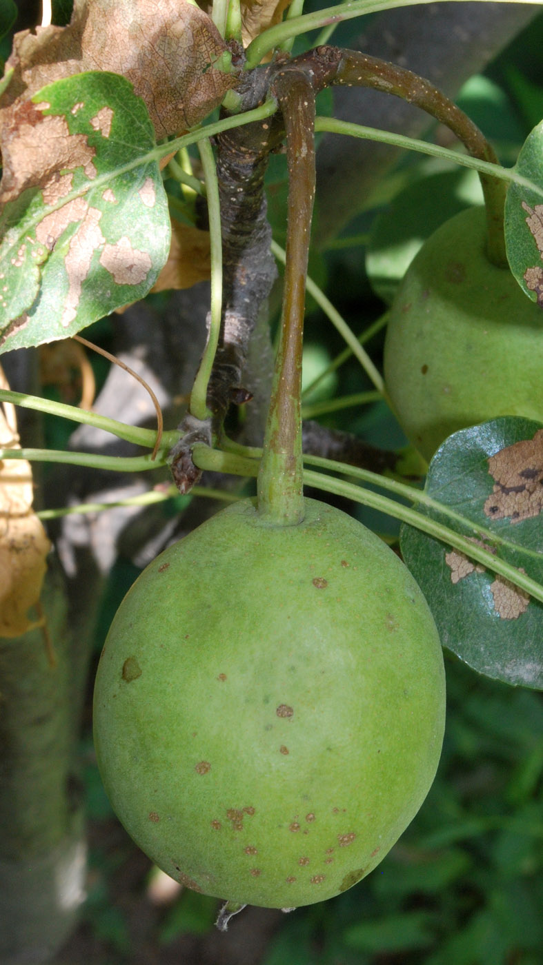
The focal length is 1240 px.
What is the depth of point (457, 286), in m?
0.229
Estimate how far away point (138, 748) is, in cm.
18.3
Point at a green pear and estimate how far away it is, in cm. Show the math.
Location: (270, 706)
Edges: (241, 902), (305, 500)
Apparent span = √((305 - 241)² + (902 - 500)²) = 407 px
True span ≈ 5.9 cm
Distance from the camera = focal length × true span / apparent span = 1240 × 5.9 / 407 = 18.0 cm
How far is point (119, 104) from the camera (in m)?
0.183
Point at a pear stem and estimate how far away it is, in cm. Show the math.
Location: (292, 315)
Edges: (280, 523), (303, 72)
Apparent span = √((303 - 280)² + (523 - 72)²) = 452 px
True span ≈ 6.8 cm
Distance from the camera = focal length × true span / apparent span = 1240 × 6.8 / 452 = 18.7 cm
